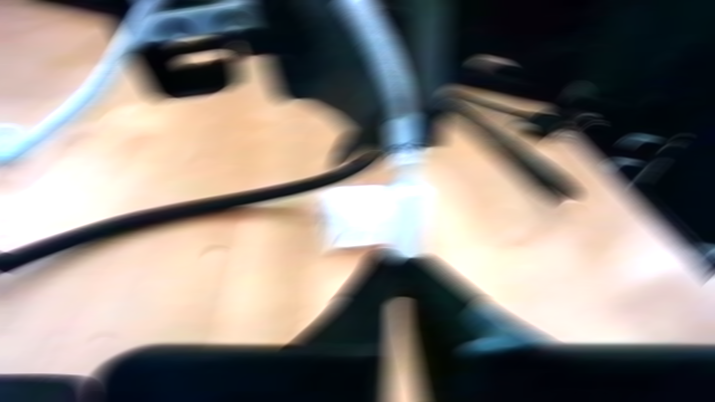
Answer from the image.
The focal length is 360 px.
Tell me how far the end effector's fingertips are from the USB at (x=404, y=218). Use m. The USB at (x=404, y=218) lies roughly 0.023 m from the fingertips.
